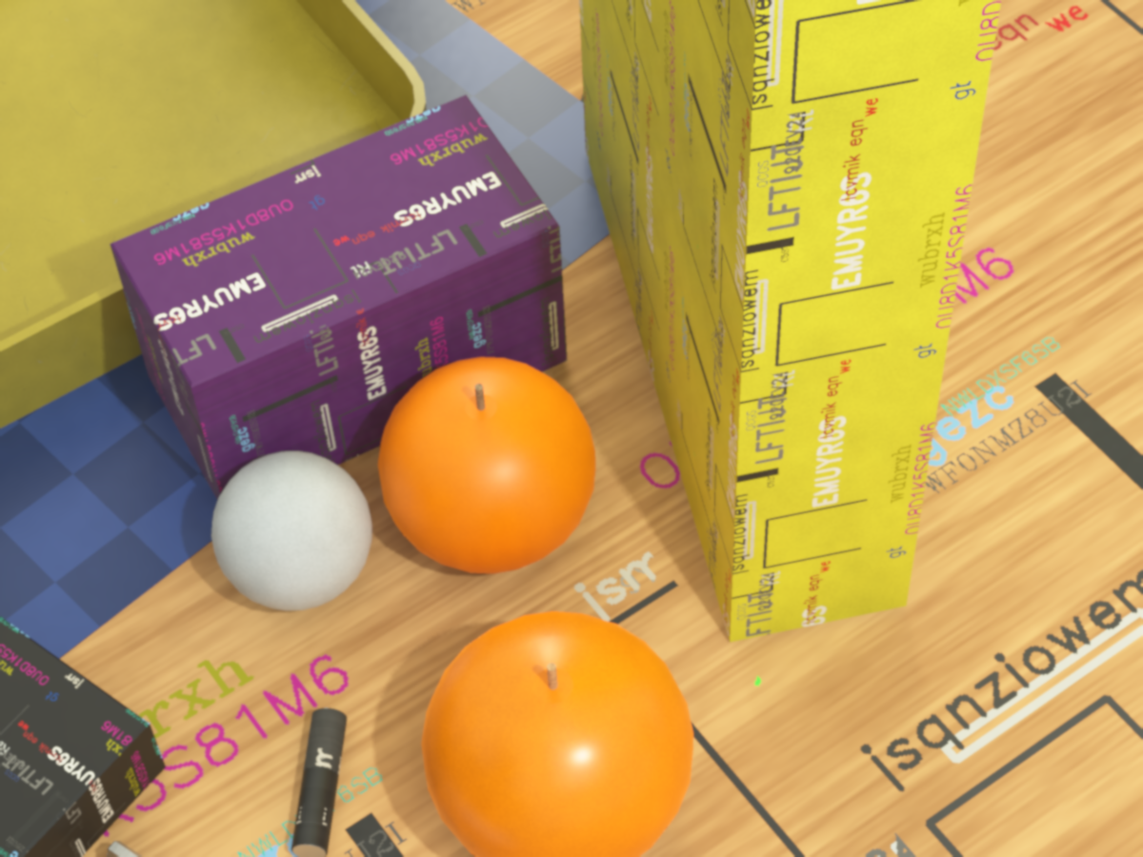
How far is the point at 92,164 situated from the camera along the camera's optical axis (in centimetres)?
84.3

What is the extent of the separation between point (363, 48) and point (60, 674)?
264mm

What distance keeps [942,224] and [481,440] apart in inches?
6.84

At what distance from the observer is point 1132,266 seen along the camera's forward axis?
2.645ft

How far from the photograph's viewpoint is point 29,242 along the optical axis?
2.701 ft

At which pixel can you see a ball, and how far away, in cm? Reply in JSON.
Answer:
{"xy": [291, 530], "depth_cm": 70.4}

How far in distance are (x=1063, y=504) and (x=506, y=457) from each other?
18.1cm

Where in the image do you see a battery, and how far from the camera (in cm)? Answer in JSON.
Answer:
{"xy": [319, 783], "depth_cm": 69.4}

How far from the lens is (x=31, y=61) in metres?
0.87

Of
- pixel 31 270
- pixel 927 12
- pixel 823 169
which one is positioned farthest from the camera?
pixel 31 270

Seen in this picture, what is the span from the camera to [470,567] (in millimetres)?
720

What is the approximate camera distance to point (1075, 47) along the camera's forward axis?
0.86 meters

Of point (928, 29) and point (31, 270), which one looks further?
point (31, 270)

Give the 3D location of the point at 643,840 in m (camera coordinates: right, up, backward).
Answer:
(0.019, -0.111, -0.653)

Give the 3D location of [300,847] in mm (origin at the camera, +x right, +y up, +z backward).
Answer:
(-77, -119, -685)

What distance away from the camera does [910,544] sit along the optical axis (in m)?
0.70

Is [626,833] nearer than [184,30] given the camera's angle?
Yes

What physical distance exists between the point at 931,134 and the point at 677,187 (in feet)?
0.38

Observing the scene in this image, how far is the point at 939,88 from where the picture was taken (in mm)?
543
